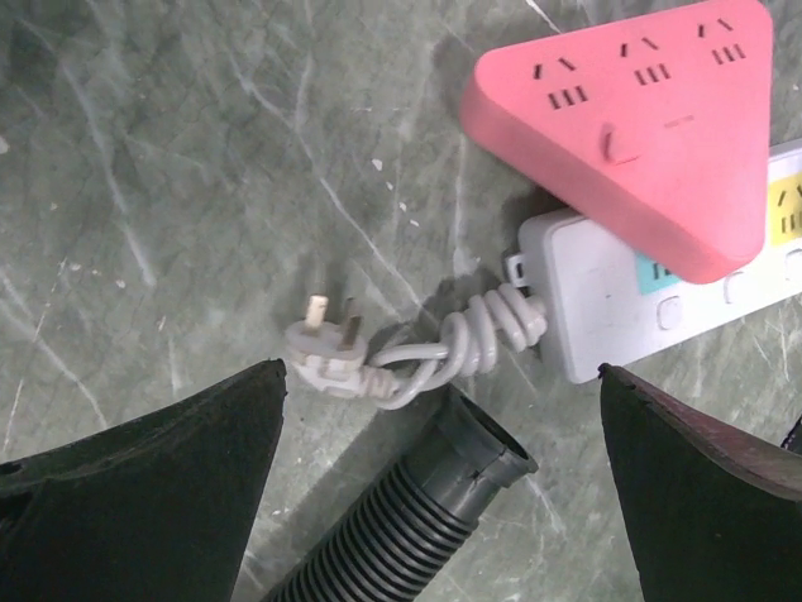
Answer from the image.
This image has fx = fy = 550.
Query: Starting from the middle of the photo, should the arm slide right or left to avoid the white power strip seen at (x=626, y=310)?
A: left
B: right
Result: A: left
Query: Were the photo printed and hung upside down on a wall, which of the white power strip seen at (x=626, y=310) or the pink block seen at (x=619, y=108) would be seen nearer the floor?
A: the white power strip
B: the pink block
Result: B: the pink block
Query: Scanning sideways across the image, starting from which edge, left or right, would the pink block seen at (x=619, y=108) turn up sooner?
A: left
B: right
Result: B: right
